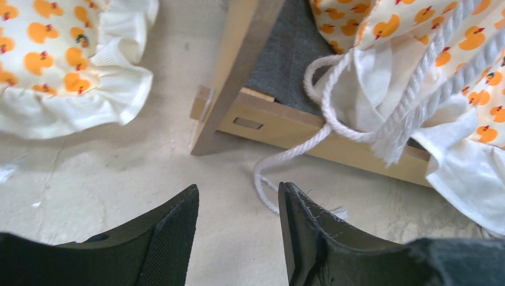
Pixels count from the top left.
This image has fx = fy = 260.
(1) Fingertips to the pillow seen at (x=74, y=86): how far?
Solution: Around 14.1 centimeters.
